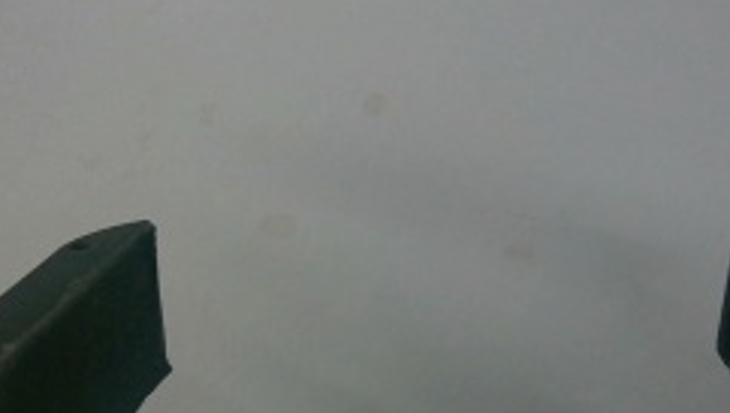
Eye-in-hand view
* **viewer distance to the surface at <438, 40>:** 185 millimetres
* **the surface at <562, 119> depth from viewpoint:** 164 millimetres
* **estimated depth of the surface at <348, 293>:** 150 millimetres
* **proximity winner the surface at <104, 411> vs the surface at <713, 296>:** The surface at <104, 411>
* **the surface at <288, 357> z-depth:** 144 millimetres
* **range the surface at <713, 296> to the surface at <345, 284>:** 79 millimetres
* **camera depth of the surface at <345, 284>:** 151 millimetres
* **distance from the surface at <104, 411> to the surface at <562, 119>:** 126 millimetres
